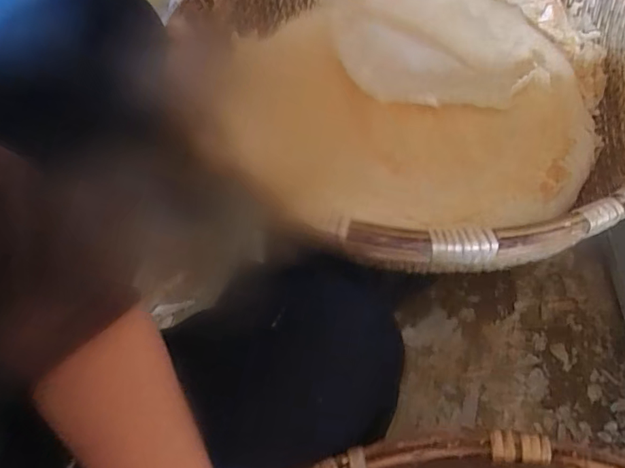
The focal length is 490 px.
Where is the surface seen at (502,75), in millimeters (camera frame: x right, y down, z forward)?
(314, -264, 742)

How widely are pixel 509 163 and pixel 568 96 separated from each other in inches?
5.76

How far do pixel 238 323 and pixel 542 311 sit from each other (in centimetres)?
58.3

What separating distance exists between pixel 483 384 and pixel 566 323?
0.201 metres

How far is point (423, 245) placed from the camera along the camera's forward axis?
1.464 feet

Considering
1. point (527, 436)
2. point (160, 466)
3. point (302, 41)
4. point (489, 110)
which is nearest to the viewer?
point (160, 466)

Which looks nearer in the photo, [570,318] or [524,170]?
[524,170]

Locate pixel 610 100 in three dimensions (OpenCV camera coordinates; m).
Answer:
(0.476, -0.213, 0.695)

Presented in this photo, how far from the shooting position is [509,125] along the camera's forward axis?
68.3cm

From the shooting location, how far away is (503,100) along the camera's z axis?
728 mm

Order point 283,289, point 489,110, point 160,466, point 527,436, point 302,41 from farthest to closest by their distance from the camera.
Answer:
point 302,41
point 489,110
point 283,289
point 527,436
point 160,466

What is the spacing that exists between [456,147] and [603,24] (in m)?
0.349

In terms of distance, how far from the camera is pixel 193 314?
59.3 centimetres

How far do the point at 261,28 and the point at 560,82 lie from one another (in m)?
0.526

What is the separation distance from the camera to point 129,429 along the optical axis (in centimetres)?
31.0

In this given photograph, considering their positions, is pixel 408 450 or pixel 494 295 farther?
pixel 494 295

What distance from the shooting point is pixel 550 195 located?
23.50 inches

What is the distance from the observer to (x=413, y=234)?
45.1 centimetres

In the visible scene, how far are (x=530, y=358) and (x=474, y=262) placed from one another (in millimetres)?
484

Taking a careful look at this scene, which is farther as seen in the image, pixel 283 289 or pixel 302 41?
pixel 302 41

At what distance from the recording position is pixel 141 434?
1.019 feet

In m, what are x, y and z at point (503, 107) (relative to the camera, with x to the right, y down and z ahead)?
(0.304, -0.201, 0.717)

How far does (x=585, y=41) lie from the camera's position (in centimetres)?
73.7
